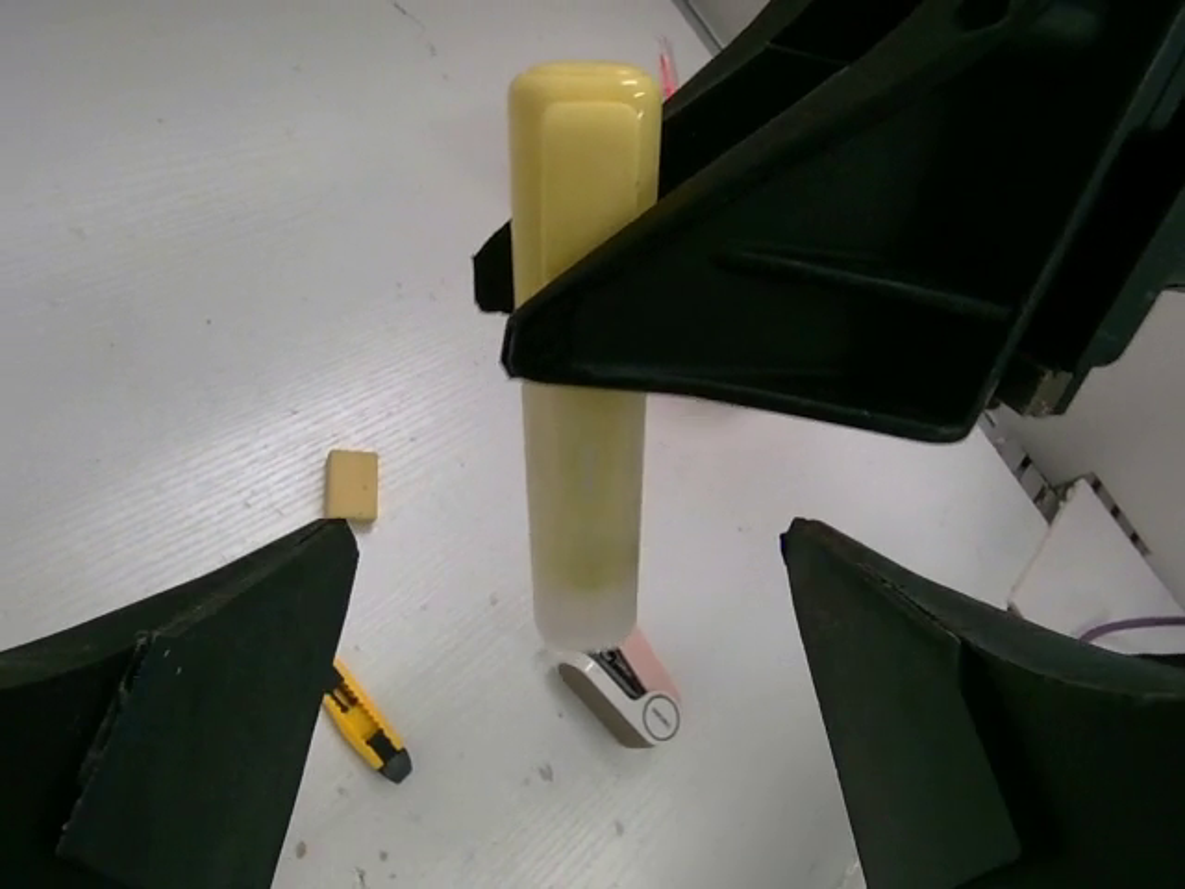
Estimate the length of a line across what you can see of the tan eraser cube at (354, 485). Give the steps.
True span: about 2.2 cm
Edges: (327, 484), (377, 487)
Span in the image = sqrt((377 - 327)^2 + (487 - 484)^2) = 50 px
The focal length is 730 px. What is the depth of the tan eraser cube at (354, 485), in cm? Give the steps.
Depth = focal length * true span / span in the image = 730 * 2.2 / 50 = 32.1 cm
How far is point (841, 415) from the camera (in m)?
0.121
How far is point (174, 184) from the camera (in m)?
0.352
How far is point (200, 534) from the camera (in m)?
0.305
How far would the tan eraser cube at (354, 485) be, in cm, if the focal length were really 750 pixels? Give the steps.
Depth = focal length * true span / span in the image = 750 * 2.2 / 50 = 33.0 cm
